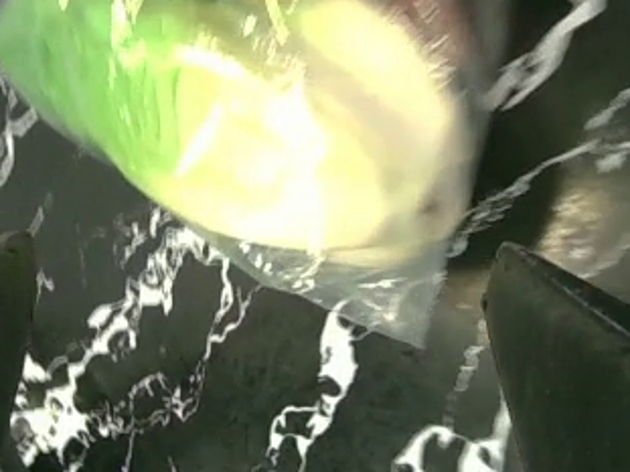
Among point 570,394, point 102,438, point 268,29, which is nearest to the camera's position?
point 570,394

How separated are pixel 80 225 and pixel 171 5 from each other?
0.176 meters

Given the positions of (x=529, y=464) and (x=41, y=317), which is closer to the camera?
(x=529, y=464)

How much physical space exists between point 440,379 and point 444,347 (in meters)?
0.011

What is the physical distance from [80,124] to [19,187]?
0.161m

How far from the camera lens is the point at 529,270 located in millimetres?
130

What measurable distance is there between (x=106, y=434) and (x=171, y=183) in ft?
0.540

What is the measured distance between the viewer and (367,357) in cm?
29.6

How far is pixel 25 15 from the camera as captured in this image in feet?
0.854

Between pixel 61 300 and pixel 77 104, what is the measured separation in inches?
5.96

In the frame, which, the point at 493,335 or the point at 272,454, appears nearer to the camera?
the point at 493,335

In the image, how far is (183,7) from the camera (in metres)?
0.232

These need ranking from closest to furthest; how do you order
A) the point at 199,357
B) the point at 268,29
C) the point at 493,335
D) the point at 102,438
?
the point at 493,335, the point at 268,29, the point at 199,357, the point at 102,438

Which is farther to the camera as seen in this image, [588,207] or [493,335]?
[588,207]

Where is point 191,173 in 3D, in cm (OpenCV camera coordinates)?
(-3.8, -1.9, 24.1)

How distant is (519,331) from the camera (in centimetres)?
13.3

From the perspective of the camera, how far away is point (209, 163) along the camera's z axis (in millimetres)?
236

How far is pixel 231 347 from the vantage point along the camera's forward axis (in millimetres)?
328

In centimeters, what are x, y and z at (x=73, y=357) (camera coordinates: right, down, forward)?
(-11.5, 5.7, 37.7)

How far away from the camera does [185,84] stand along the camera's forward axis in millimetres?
233

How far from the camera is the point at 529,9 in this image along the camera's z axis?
0.272m

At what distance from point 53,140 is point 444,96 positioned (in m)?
0.243

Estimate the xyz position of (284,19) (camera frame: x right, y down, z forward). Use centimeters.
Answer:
(-0.9, -6.2, 22.3)
